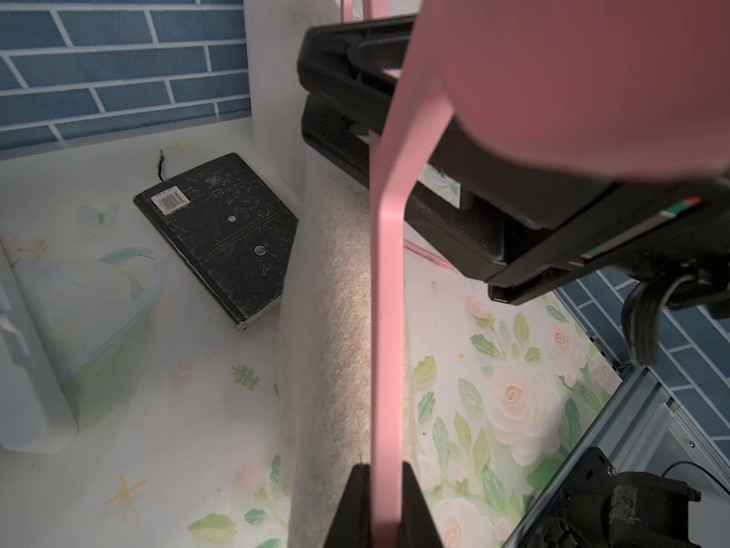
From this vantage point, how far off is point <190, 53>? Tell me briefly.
The camera sees point <190, 53> at a depth of 18.6 inches.
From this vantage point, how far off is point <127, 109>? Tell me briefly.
The camera sees point <127, 109> at a depth of 19.0 inches.
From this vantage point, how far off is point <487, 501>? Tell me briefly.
The camera sees point <487, 501> at a depth of 14.3 inches.
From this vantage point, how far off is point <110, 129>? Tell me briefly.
The camera sees point <110, 129> at a depth of 19.3 inches.
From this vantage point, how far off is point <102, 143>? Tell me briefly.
The camera sees point <102, 143> at a depth of 18.4 inches.
